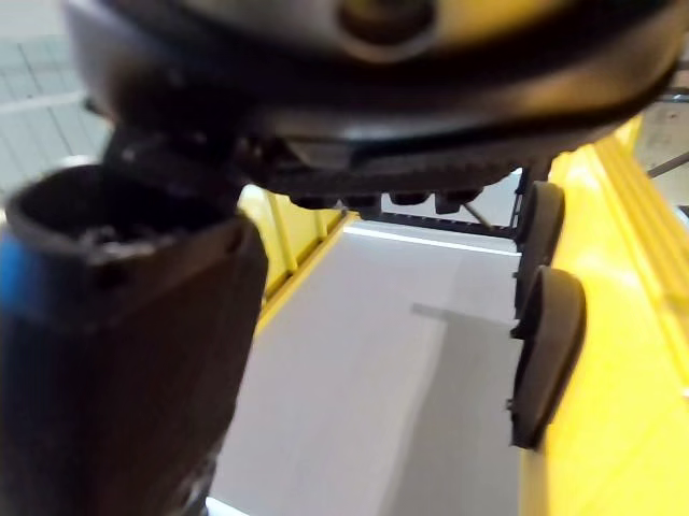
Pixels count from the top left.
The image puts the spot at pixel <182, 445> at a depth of 5.9 centimeters.
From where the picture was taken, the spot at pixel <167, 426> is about 5.4 centimeters away.
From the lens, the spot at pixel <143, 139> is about 5.2 centimeters away.
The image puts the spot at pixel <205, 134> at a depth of 5.3 centimeters.
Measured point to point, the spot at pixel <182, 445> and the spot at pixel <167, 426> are 0.7 centimeters apart.
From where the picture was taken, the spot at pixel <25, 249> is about 3.6 centimeters away.
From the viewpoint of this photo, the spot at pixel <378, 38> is 4.2 centimeters away.
